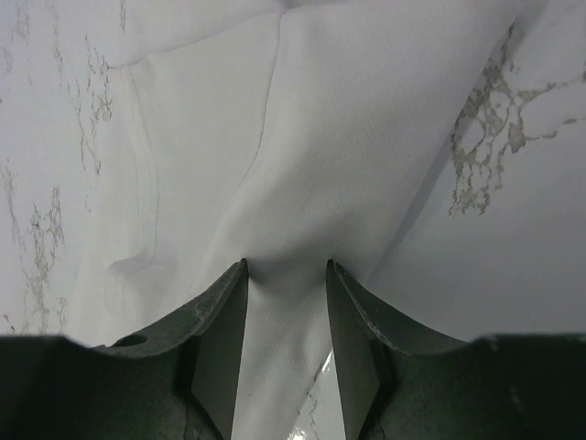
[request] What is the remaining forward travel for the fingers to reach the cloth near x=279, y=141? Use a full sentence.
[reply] The approach depth from the fingertips to the cloth is about 4.3 centimeters.
